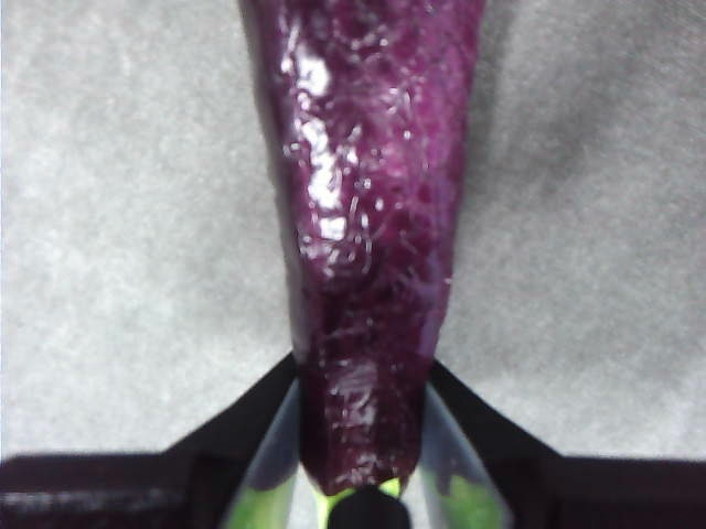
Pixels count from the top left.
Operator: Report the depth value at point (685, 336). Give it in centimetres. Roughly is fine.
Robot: 13 cm.
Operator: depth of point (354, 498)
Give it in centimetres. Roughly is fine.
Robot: 10 cm.
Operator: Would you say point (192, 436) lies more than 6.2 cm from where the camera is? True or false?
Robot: True.
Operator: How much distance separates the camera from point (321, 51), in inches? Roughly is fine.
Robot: 3 in.
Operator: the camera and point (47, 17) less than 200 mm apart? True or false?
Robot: True.
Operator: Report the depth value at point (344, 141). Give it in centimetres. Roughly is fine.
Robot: 8 cm.
